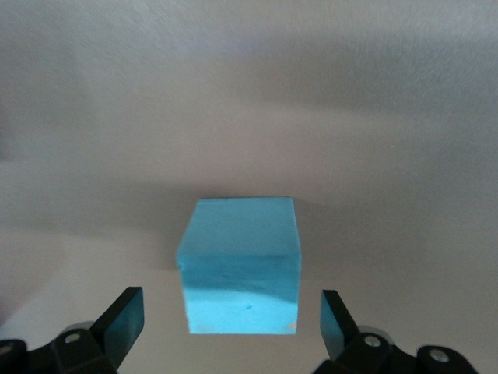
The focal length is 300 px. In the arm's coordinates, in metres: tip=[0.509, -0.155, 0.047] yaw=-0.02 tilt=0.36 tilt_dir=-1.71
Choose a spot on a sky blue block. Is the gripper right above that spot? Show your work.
Sky blue block: at (240, 266)
Going straight down, the gripper lands at: (232, 304)
Error right in the image ≈ 0.004 m
Error up in the image ≈ 0.027 m
Image right, in the arm's axes = (cos(yaw), sin(yaw)) = (cos(-0.02), sin(-0.02)) = (1.000, -0.020)
Image up, in the arm's axes = (-sin(yaw), cos(yaw)) = (0.020, 1.000)
Move = error right * image right + error up * image up = 0.004 * (1.000, -0.020) + 0.027 * (0.020, 1.000) = (0.005, 0.027) m
Goal = tip + move = (0.509, -0.155) + (0.005, 0.027) = (0.514, -0.128) m
Length of the move = sqrt(0.005^2 + 0.027^2) = 0.027 m
Lined up (within 0.02 m)? 0.027 >= 0.02, so no
